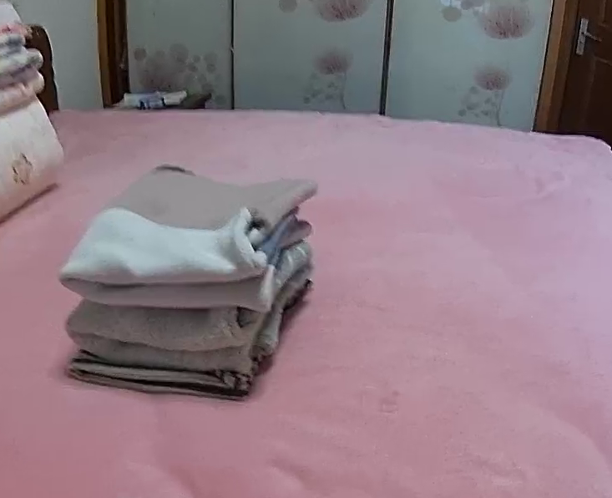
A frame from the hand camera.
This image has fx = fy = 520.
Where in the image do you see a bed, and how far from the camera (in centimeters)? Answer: column 454, row 382, 51.0 cm
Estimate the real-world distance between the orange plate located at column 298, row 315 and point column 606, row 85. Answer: I can't spot any orange plate.
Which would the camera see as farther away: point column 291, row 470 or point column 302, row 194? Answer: point column 302, row 194
